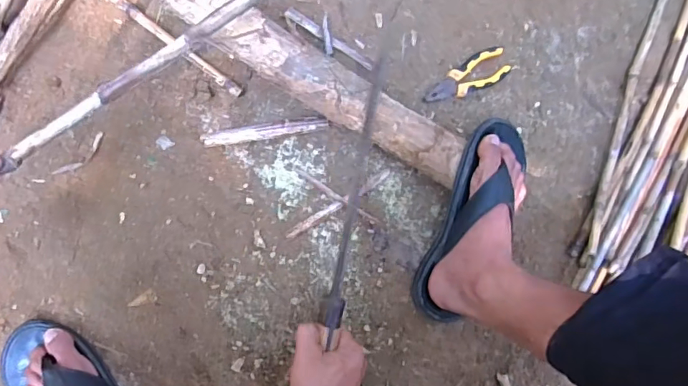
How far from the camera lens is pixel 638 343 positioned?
0.42 m

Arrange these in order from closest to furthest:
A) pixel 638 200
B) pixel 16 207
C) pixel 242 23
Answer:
pixel 242 23 → pixel 16 207 → pixel 638 200

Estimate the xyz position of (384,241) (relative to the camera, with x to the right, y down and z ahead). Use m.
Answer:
(0.058, 0.070, 0.714)

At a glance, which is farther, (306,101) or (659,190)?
(659,190)

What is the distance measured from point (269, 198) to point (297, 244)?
7.5 centimetres

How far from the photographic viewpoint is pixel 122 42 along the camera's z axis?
69.9 centimetres

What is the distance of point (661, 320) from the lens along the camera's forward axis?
1.386 feet

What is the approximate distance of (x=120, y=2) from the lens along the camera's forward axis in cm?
68.3

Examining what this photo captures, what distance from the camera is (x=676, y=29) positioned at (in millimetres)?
799

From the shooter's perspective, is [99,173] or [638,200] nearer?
[99,173]

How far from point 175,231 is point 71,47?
29.0 cm

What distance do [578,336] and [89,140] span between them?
63.5 centimetres

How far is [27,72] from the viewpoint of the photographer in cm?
67.1

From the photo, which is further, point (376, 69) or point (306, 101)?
point (376, 69)

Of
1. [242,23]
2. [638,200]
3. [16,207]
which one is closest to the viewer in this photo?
[242,23]

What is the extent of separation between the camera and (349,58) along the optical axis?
70.4 centimetres

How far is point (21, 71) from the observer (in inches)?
26.35

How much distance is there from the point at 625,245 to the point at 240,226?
57.4 cm

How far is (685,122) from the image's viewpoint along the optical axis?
0.78 metres

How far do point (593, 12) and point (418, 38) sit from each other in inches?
11.66

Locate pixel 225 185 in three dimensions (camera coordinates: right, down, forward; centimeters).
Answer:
(-16.5, -1.1, 69.0)

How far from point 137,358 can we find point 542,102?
70.3cm

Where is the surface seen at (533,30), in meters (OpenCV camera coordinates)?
(0.299, -0.256, 0.794)
